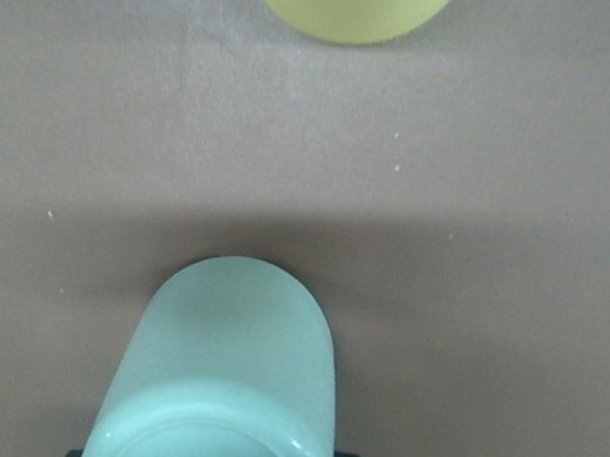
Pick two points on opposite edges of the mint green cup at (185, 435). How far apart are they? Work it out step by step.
Real span ≈ 5.2 cm
Opposite edges: (91, 433), (332, 439)
Span in pixels = √((332 - 91)² + (439 - 433)²) = 241 px
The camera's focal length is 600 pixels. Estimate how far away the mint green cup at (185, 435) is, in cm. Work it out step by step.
Depth = focal length · real span / span in pixels = 600 · 5.2 / 241 = 12.9 cm
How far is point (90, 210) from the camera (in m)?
0.202
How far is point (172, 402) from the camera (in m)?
0.122
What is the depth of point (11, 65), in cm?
19.4
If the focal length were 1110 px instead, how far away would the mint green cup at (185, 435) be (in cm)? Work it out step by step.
Depth = focal length · real span / span in pixels = 1110 · 5.2 / 241 = 24.0 cm
